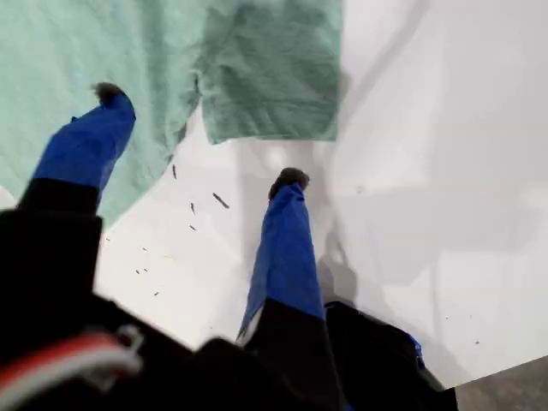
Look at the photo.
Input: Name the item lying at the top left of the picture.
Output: A pale green shirt
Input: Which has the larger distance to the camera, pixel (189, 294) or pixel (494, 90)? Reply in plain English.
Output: Pixel (189, 294) is the farther one.
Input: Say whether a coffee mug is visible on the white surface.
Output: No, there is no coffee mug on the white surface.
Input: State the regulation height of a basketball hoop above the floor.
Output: A regulation basketball hoop is 10 feet, or about 3.05 m, above the floor.
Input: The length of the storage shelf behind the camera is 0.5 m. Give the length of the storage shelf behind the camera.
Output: The storage shelf is 0.5 m long.
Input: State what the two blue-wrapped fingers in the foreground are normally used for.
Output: Gripping and picking up objects
